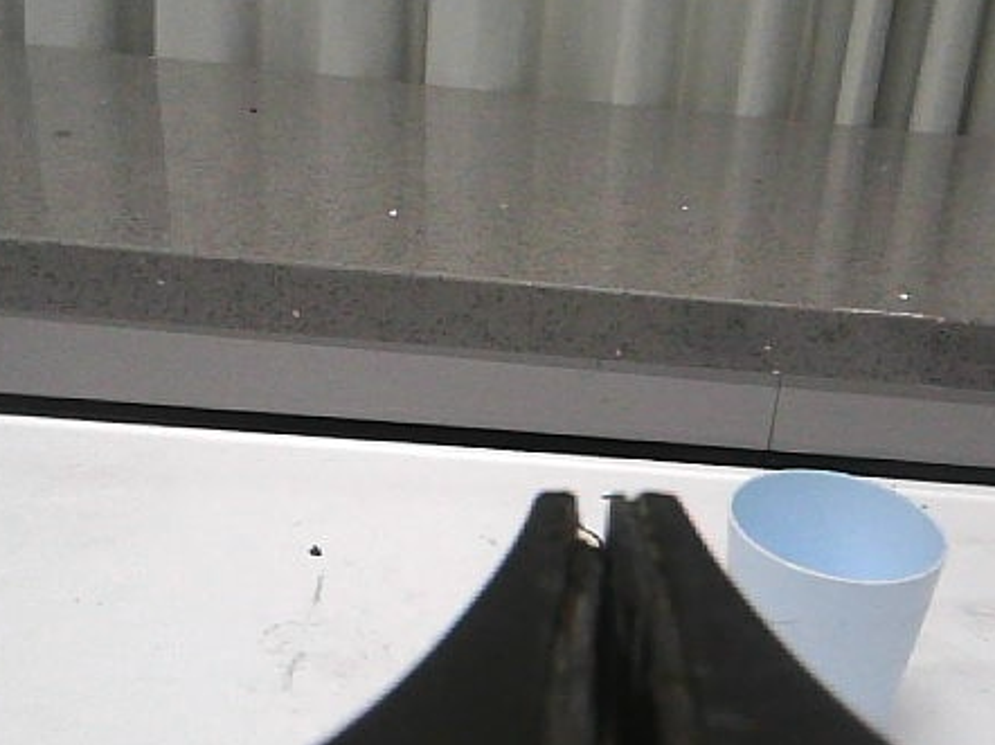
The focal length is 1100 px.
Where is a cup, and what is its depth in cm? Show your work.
Position in the image: (838, 586)
Edge pixels: (727, 548), (923, 620)
Apparent span = sqrt((923 - 727)**2 + (620 - 548)**2) = 209 px
Actual span ~ 6.9 cm
Depth = focal length * actual span / apparent span = 1100 * 6.9 / 209 = 36.3 cm
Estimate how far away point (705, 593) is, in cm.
9.8
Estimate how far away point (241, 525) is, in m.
0.50
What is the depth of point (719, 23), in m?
1.18
